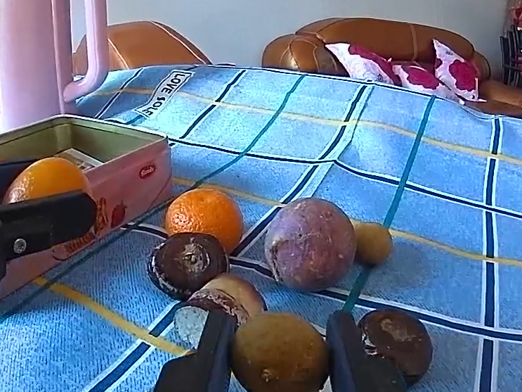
- To bring the camera into contact with one of the purple-brown fruit near (311, 238) or the yellow-brown round fruit near (279, 357), which needs less travel?
(A) the purple-brown fruit
(B) the yellow-brown round fruit
- B
- If this photo were turned upside down, which would then appear higher in it: the yellow-brown round fruit near (279, 357) or the small brownish-yellow fruit near (374, 238)?
(A) the yellow-brown round fruit
(B) the small brownish-yellow fruit
- A
- If this photo were rotated 360 degrees, which side would the small brownish-yellow fruit near (374, 238) be on, right or left?
(A) right
(B) left
- A
- Moving leftward in the image from the small brownish-yellow fruit near (374, 238), is the gripper heading away from or toward the yellow-brown round fruit near (279, 357)?
(A) away from
(B) toward
- B
- Sorting items by how far they are from the camera, farthest first, does the purple-brown fruit near (311, 238) come after the yellow-brown round fruit near (279, 357)?
(A) no
(B) yes
- A
